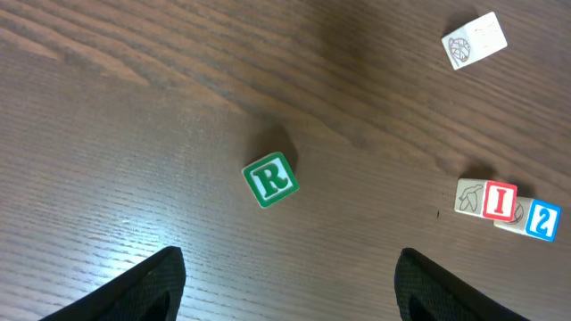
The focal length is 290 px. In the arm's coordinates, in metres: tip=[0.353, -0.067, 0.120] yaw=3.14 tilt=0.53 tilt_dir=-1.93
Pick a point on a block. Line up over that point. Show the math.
Block: pixel (268, 174)
Where the gripper would land: (252, 210)
Gap right in the picture ≈ 0.008 m
Gap up in the picture ≈ 0.028 m
Picture right, in the arm's axes = (cos(yaw), sin(yaw)) = (cos(3.14), sin(3.14)) = (-1.000, 0.002)
Picture up, in the arm's axes = (-sin(yaw), cos(yaw)) = (-0.002, -1.000)
Move = gap right · picture right + gap up · picture up = 0.008 · (-1.000, 0.002) + 0.028 · (-0.002, -1.000) = (-0.008, -0.028) m
New position = tip + move = (0.353, -0.067) + (-0.008, -0.028) = (0.345, -0.095) m
Length of the move = √((-0.008)² + (-0.028)²) = 0.029 m
Lined up before the move (within 0.02 m)? 0.029 ≥ 0.02, so no
